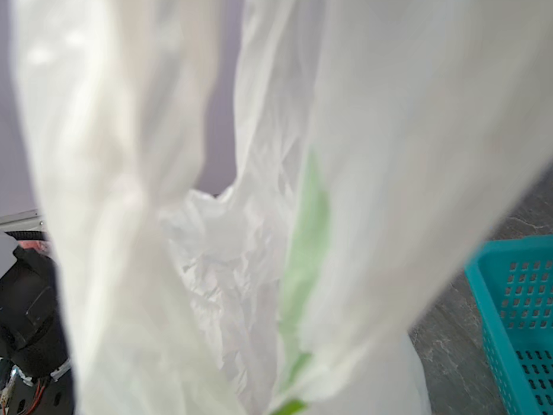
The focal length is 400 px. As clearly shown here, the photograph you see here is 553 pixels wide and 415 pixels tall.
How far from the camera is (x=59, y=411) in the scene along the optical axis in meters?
0.402

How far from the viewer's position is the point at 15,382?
0.435 metres

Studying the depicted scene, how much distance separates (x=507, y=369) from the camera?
0.293 metres

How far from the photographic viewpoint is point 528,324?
16.37 inches

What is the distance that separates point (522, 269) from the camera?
0.391 m

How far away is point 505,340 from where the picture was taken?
30.9 centimetres

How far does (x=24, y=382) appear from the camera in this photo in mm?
433

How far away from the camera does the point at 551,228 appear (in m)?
0.547
